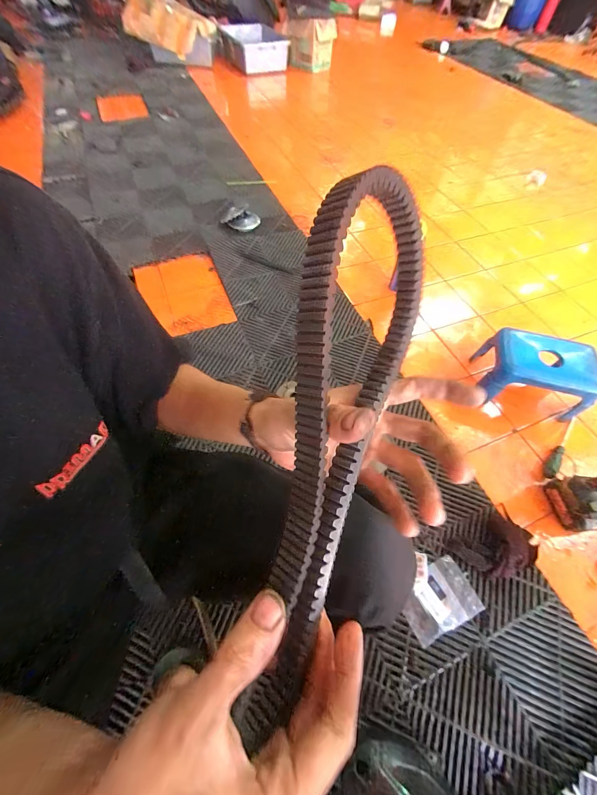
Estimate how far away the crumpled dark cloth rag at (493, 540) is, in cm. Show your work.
Opposite edges: (446, 541), (537, 557)
Real size parallel to the image plane: about 20.1 cm
Size in the image = sqrt((537 - 446)^2 + (557 - 541)^2) = 92 px
Focal length: about 300 px
Depth = focal length * real size / size in the image = 300 * 20.1 / 92 = 65.5 cm
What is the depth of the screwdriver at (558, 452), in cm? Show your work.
Opposite edges: (569, 421), (552, 479)
Real size parallel to the image plane: about 16.2 cm
Size in the image = sqrt((569 - 552)^2 + (479 - 421)^2) = 60 px
Depth = focal length * real size / size in the image = 300 * 16.2 / 60 = 81.0 cm
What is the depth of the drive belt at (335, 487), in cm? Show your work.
Opposite edges: (376, 165), (287, 721)
Real size parallel to the image plane: about 35.9 cm
Size in the image = sqrt((376 - 287)^2 + (721 - 165)^2) = 563 px
Depth = focal length * real size / size in the image = 300 * 35.9 / 563 = 19.1 cm
